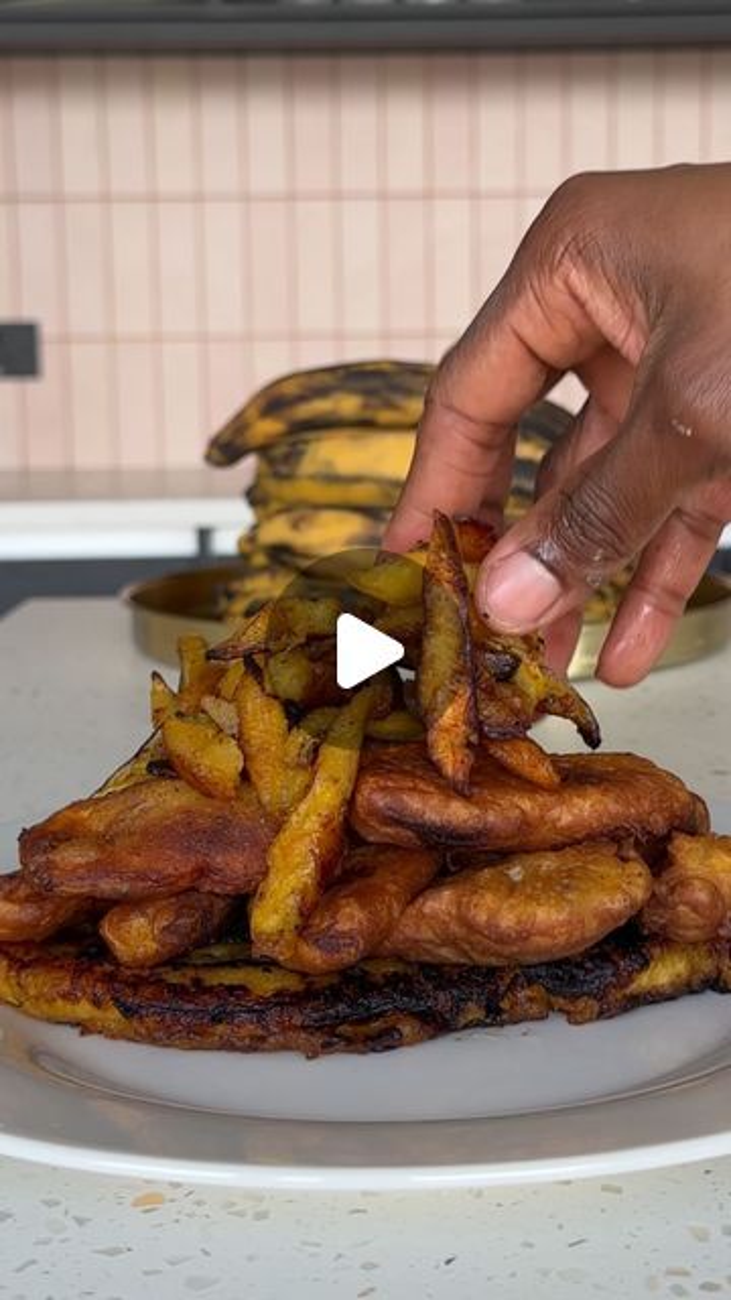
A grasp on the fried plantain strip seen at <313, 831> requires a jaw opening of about 1.8 centimeters.
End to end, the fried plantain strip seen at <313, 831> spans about 8.9 centimeters.
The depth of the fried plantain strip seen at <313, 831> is 80.4 centimeters.
